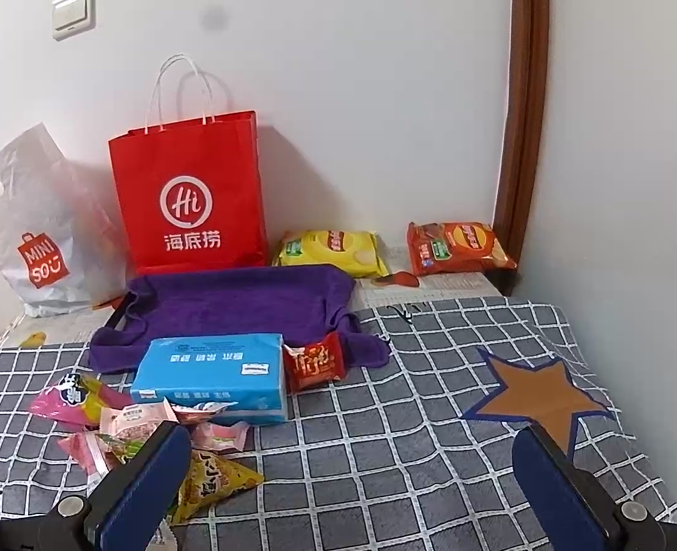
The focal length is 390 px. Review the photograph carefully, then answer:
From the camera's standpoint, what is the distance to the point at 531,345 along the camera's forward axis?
0.474 m

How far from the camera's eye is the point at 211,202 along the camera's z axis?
558mm

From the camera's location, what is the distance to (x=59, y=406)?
0.301 m

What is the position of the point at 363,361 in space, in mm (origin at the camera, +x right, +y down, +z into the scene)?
(30, 101, 445)

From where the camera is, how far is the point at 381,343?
458 mm

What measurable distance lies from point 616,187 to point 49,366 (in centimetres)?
84.4

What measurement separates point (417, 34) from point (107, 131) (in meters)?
0.562

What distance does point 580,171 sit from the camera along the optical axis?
0.516m

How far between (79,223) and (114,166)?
0.354ft

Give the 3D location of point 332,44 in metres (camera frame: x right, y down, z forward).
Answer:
(-0.013, -0.387, 0.563)

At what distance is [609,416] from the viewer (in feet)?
1.142

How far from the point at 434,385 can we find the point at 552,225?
406mm

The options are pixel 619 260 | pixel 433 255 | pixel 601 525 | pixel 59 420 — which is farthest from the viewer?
pixel 433 255

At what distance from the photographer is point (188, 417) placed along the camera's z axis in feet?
1.062

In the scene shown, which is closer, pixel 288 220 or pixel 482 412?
pixel 482 412

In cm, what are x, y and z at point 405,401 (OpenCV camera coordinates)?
(7.1, 13.2, 38.8)

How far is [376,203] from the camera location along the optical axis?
0.714 meters

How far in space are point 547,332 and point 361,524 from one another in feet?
1.336

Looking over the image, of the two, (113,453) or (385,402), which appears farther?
(385,402)

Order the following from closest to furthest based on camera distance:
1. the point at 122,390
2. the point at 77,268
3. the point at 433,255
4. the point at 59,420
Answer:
the point at 59,420
the point at 122,390
the point at 77,268
the point at 433,255

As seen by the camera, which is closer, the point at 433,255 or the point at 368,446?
the point at 368,446

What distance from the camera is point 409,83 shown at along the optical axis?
611 millimetres

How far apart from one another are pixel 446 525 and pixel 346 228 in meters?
0.560
